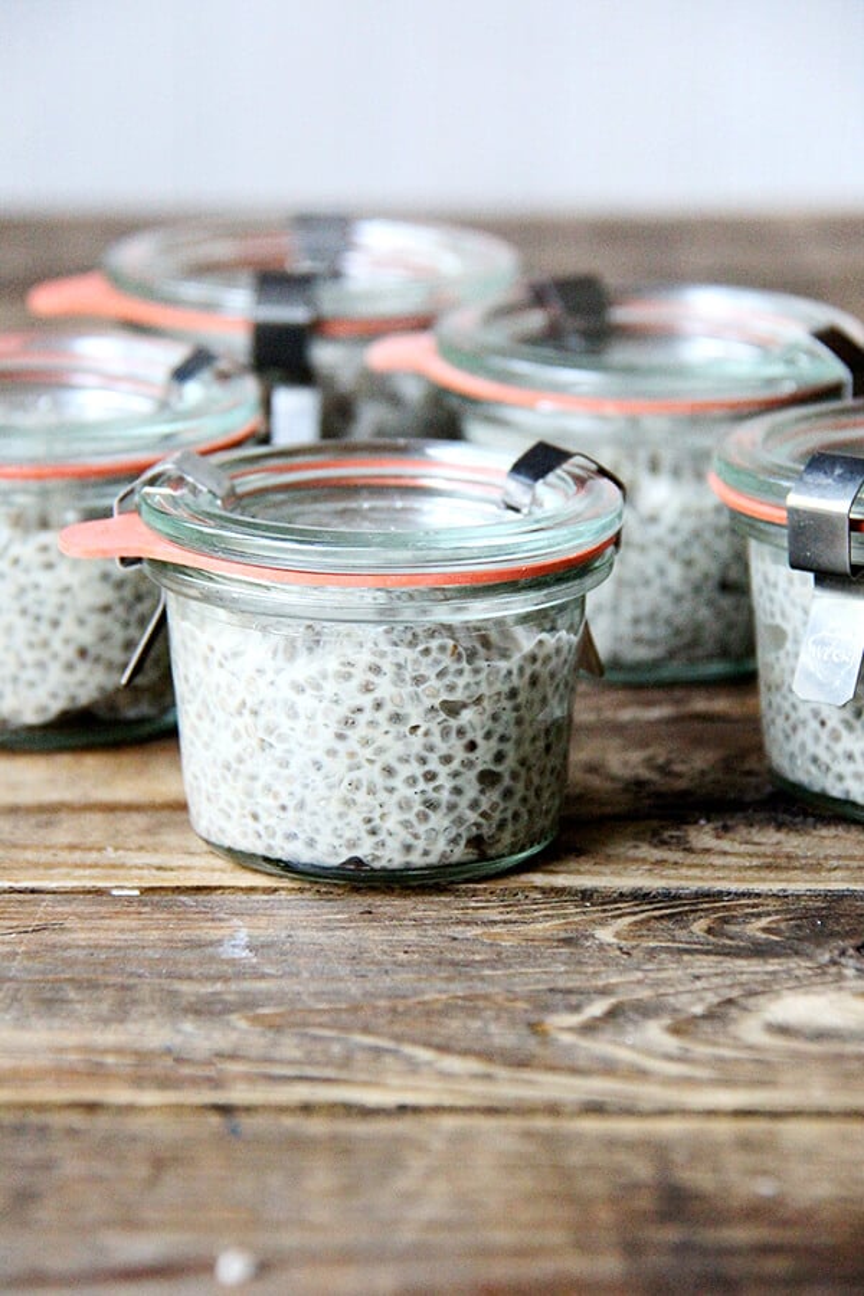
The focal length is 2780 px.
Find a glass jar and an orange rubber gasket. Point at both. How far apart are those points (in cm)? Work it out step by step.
Glass jar: pixel (373, 648), depth ≈ 37.3 cm
Orange rubber gasket: pixel (167, 552), depth ≈ 38.3 cm
Gap in the image plane ≈ 3.1 cm
Depth gap = 38.3 - 37.3 = 1.0 cm
Distance = √(gap in the image plane² + depth gap²) = √(3.1² + 1.0²) = 3.3 cm
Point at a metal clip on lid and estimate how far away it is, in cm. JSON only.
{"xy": [524, 498], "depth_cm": 40.7}
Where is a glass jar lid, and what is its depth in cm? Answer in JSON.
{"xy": [369, 514], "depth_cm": 41.2}
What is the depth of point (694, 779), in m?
0.44
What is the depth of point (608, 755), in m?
0.45
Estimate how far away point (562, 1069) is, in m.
0.35
